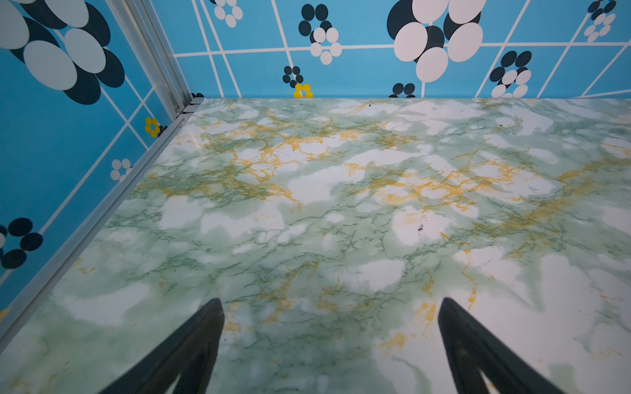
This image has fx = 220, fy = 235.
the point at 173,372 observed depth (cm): 7
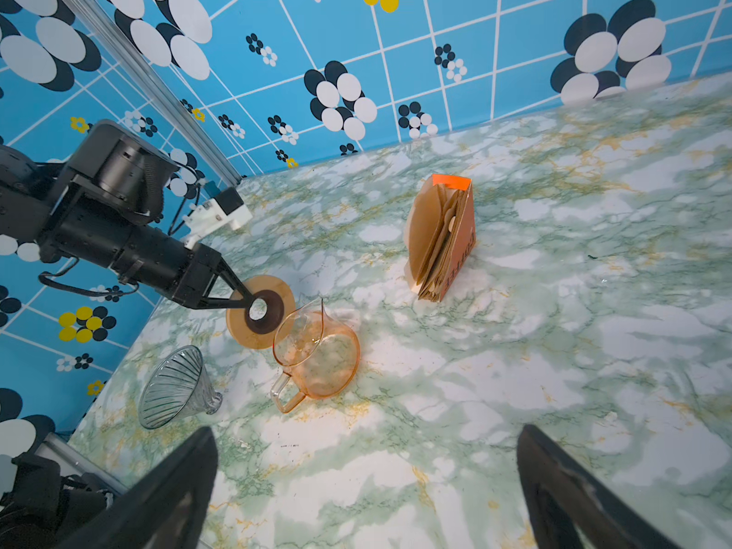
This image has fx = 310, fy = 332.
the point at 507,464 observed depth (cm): 30
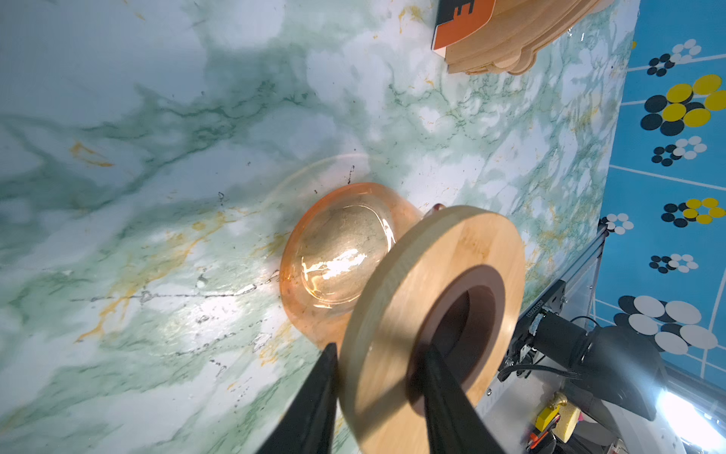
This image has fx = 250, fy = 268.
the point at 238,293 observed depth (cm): 14
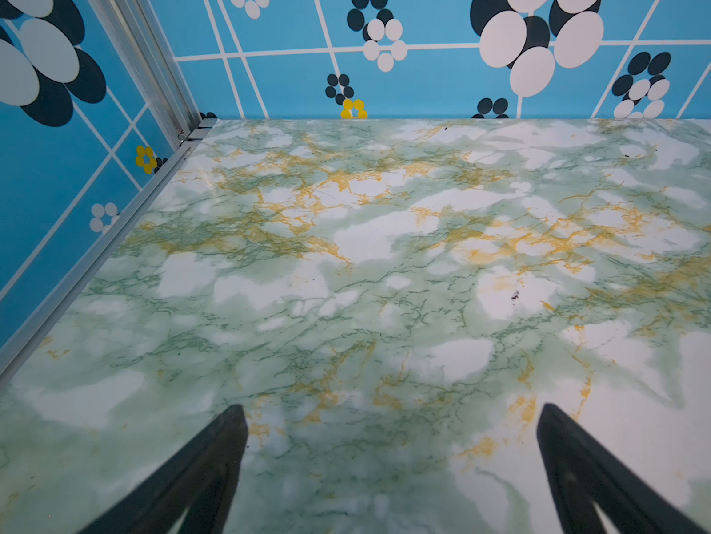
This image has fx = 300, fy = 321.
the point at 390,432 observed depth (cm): 17
